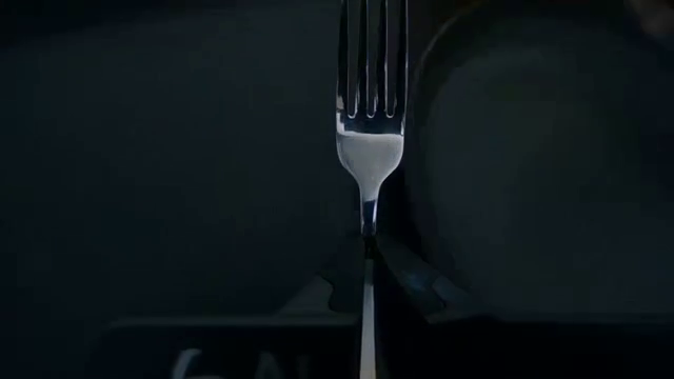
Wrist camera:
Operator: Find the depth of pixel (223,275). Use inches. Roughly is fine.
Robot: Approximately 6 in.
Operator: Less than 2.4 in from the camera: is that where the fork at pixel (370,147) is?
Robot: No
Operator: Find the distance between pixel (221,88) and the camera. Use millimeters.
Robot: The depth is 188 mm.
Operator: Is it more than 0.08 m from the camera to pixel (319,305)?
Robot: No
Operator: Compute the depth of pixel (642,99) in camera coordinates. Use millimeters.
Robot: I'd estimate 245 mm.
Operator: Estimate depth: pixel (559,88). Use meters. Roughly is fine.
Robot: The camera is 0.23 m from pixel (559,88).
